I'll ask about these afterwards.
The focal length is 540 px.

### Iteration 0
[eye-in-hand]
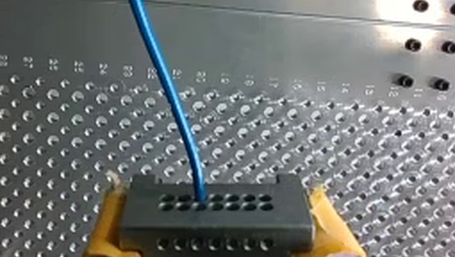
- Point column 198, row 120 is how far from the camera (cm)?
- roughly 44.9 cm
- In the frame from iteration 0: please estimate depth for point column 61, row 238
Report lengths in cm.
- roughly 47.7 cm

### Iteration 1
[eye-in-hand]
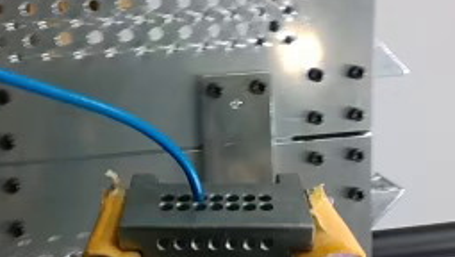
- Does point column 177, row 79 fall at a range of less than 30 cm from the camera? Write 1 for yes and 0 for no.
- 0

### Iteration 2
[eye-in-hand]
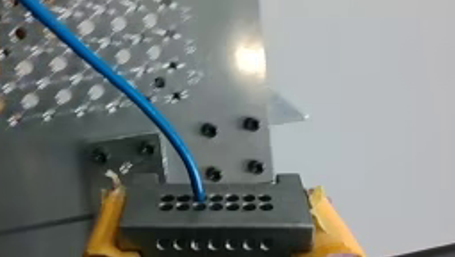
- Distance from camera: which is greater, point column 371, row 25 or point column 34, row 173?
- point column 371, row 25
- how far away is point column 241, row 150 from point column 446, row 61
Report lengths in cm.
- roughly 18.7 cm

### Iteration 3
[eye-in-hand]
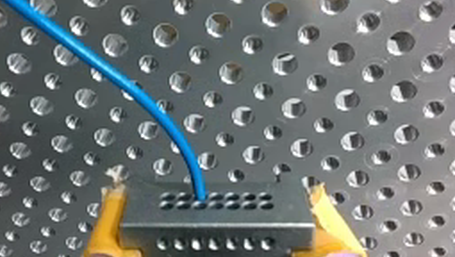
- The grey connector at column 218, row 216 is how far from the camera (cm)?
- roughly 12.4 cm
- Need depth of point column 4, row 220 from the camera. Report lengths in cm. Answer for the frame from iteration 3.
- roughly 26.2 cm
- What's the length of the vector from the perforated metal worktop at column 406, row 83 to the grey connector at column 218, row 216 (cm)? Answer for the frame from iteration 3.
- roughly 11.1 cm
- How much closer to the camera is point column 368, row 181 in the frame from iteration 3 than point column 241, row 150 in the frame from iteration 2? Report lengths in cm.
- 13.5 cm
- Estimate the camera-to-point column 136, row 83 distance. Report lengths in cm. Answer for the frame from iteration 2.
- roughly 34.1 cm
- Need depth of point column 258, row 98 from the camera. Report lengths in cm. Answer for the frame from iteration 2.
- roughly 36.2 cm
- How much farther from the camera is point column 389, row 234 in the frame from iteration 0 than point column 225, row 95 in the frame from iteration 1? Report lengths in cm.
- 12.4 cm
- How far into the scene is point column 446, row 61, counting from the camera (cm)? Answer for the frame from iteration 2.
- roughly 42.9 cm
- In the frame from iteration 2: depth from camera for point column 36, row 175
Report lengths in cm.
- roughly 33.5 cm
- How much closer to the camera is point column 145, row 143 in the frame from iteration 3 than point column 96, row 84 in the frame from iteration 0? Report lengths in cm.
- 21.0 cm
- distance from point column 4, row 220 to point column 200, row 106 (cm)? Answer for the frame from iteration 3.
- roughly 12.3 cm
